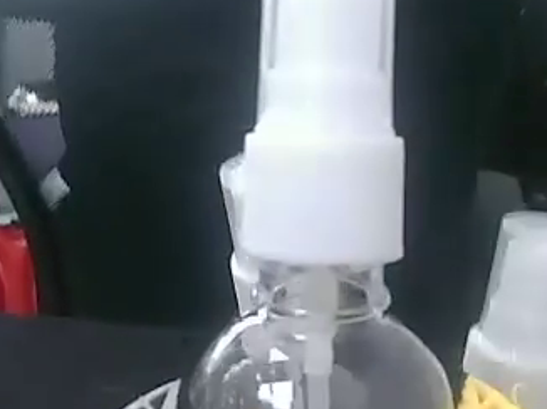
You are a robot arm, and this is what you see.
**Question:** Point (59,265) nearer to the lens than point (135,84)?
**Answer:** No

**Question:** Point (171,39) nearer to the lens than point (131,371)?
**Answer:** No

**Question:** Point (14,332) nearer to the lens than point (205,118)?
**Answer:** Yes

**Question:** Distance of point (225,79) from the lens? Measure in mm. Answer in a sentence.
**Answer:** Looking through the camera, point (225,79) is about 523 mm away.

